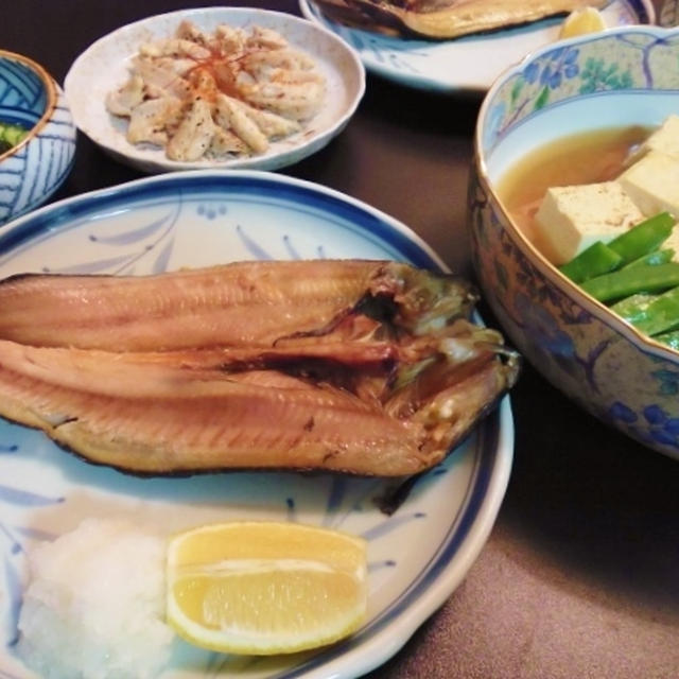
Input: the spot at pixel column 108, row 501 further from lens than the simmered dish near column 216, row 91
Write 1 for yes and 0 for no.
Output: 0
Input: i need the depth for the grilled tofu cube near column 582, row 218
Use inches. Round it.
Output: About 18 inches.
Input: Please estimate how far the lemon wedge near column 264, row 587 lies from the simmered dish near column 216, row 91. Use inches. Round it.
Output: About 11 inches.
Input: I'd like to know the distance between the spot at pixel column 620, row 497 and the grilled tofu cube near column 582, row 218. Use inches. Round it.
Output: About 4 inches.
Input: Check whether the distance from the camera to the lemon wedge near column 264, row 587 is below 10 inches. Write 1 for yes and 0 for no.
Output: 0
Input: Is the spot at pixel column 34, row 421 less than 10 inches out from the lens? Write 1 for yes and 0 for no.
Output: 0
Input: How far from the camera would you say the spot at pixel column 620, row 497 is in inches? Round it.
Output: About 17 inches.
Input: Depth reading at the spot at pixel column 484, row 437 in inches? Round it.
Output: About 16 inches.
